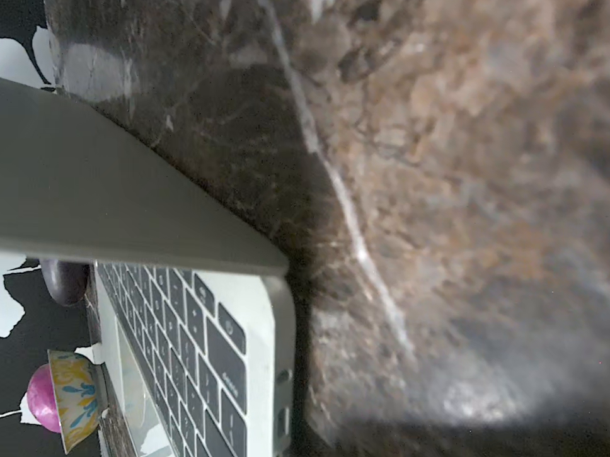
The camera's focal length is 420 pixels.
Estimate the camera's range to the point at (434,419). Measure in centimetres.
6.9
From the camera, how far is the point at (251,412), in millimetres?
112
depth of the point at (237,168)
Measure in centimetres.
11.8
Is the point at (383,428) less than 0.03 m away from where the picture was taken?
No.
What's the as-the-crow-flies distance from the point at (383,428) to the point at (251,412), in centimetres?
4.5
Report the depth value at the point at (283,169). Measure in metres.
0.098
